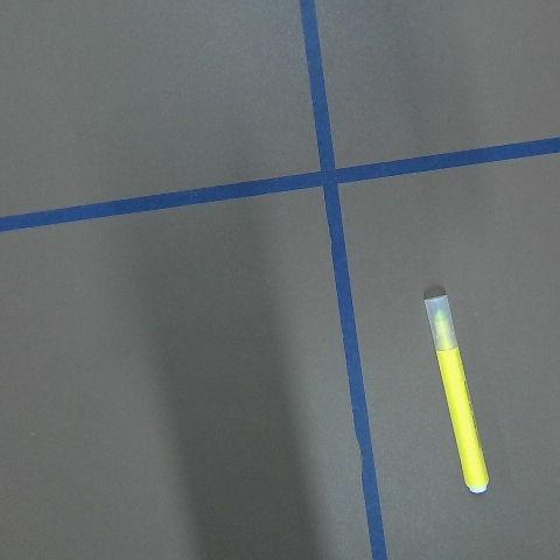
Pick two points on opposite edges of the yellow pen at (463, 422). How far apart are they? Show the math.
True size: about 13.3 cm
Endpoints: (435, 298), (479, 492)
Apparent size = sqrt((479 - 435)^2 + (492 - 298)^2) = 199 px
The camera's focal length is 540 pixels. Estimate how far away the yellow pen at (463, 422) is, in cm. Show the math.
Depth = focal length * true size / apparent size = 540 * 13.3 / 199 = 36.1 cm
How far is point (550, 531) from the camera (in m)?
0.37
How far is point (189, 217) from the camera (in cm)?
37.3
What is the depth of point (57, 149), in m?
0.38
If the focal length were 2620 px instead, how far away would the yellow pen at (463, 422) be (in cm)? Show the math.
Depth = focal length * true size / apparent size = 2620 * 13.3 / 199 = 175.1 cm
